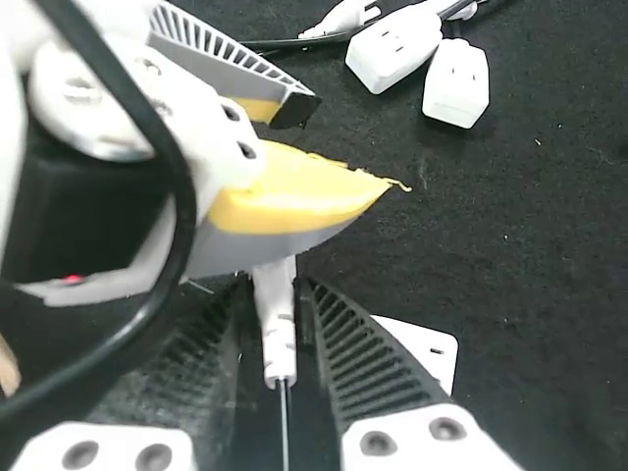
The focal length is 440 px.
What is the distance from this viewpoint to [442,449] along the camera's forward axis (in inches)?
2.86

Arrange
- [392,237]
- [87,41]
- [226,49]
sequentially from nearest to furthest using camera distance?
1. [87,41]
2. [226,49]
3. [392,237]

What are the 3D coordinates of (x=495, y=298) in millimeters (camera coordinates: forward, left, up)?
(225, -94, -35)

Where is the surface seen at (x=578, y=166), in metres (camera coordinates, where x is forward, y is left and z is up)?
(0.263, -0.158, 0.037)

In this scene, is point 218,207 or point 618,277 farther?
point 618,277

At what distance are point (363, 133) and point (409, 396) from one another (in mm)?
185

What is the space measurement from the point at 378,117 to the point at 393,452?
20.9cm

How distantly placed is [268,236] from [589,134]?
0.857ft

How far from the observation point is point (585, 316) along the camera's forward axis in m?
0.229

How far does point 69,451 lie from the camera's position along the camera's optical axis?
0.222 ft

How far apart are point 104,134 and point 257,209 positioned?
2.9 cm

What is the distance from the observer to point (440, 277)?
0.225 meters

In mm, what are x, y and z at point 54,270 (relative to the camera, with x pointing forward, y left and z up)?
(77, 44, -7)

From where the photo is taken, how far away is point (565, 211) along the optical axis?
0.250 meters

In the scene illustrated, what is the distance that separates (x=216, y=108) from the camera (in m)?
0.080

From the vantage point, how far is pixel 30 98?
63 mm

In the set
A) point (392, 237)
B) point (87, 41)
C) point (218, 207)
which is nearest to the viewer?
point (87, 41)

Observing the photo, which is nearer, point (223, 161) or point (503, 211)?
point (223, 161)

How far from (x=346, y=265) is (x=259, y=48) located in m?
0.133

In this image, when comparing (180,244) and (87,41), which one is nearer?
(87,41)

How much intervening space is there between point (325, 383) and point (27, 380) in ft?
0.508

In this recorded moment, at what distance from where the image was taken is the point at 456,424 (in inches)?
3.07

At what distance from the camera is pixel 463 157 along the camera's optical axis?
253 mm
